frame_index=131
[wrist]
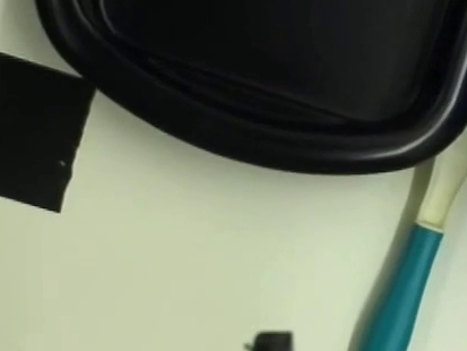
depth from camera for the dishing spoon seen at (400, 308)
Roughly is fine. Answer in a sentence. It's 312 mm away.
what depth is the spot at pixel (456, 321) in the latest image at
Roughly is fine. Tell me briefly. Close to 324 mm.
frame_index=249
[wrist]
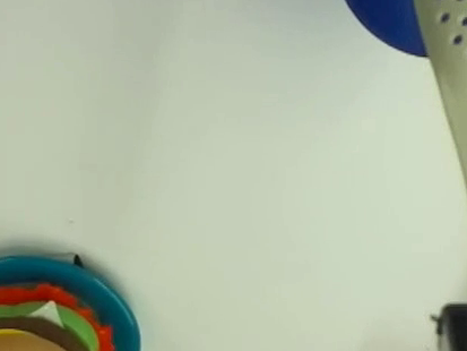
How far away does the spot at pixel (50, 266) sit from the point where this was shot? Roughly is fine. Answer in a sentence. The camera is 429 mm from the spot at pixel (50, 266).
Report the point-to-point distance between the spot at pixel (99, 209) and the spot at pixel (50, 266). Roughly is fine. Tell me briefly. Somewhere around 38 mm.
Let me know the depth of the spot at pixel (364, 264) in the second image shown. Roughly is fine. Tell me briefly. 430 mm, roughly.
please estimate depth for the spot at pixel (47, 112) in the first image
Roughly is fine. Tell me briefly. Maybe 321 mm.
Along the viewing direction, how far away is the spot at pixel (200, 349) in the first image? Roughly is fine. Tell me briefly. Roughly 326 mm from the viewpoint.
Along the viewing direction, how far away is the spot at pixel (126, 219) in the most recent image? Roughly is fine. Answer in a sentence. It's 426 mm away.
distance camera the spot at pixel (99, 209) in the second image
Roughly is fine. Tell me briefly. About 424 mm from the camera.
